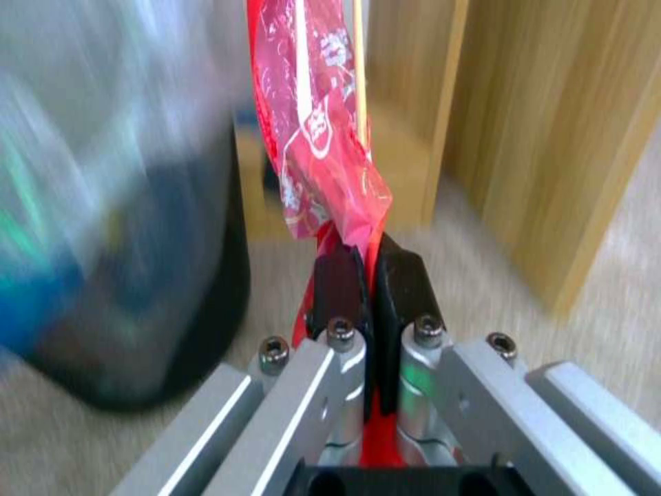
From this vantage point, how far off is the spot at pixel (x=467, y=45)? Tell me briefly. Maybe 0.503 m.
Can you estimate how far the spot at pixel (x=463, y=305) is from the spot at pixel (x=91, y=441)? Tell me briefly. I get 0.354 m.
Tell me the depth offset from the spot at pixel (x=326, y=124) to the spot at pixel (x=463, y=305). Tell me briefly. Around 0.231 m deeper.
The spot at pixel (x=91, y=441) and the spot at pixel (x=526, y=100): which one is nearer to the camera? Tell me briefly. The spot at pixel (x=91, y=441).
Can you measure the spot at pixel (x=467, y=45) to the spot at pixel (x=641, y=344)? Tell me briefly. Close to 0.362 m.
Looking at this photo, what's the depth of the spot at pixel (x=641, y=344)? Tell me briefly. Roughly 0.330 m from the viewpoint.
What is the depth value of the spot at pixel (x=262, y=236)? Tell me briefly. Depth: 0.436 m.
